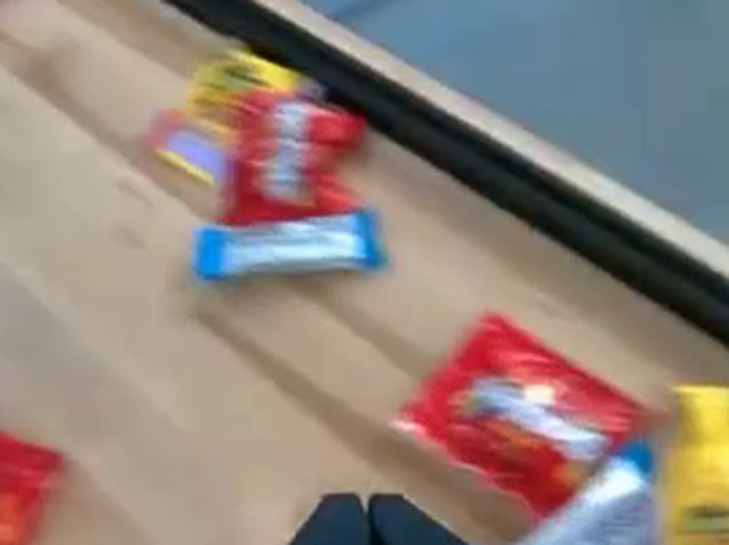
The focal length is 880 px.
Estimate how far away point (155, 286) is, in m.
0.453
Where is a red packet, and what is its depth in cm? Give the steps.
Pixel: (524, 418)
Endpoints: (442, 366), (597, 465)
Size in the image = √((597 - 442)² + (465 - 366)²) = 184 px
Physical size ≈ 7.9 cm
Distance = focal length × physical size / size in the image = 880 × 7.9 / 184 = 37.8 cm
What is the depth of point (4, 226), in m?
0.488
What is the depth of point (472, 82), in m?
1.540
